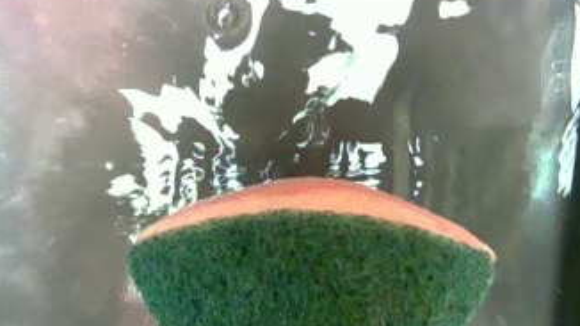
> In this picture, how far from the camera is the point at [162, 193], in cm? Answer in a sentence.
In camera coordinates, the point at [162, 193] has a depth of 16.5 centimeters.
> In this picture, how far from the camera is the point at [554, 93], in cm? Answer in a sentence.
In camera coordinates, the point at [554, 93] has a depth of 16.5 centimeters.
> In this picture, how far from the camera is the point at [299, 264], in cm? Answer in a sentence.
In camera coordinates, the point at [299, 264] has a depth of 7.7 centimeters.
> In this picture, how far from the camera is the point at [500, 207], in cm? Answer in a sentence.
In camera coordinates, the point at [500, 207] has a depth of 16.7 centimeters.
